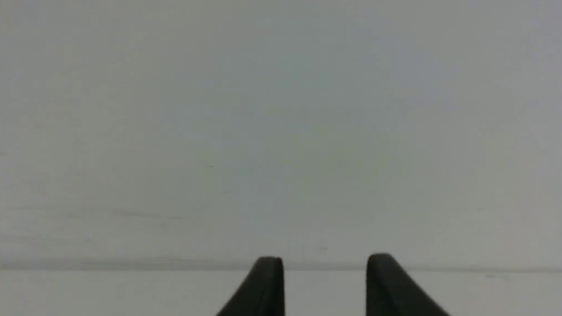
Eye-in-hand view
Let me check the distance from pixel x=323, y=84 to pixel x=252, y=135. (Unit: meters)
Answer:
0.132 meters
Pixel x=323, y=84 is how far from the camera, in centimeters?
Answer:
66.0 centimeters
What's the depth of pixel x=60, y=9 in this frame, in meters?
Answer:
0.707 meters
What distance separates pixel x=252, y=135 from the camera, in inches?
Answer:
28.4 inches
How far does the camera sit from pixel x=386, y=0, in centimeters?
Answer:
59.2 centimeters
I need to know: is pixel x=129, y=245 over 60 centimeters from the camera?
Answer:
yes
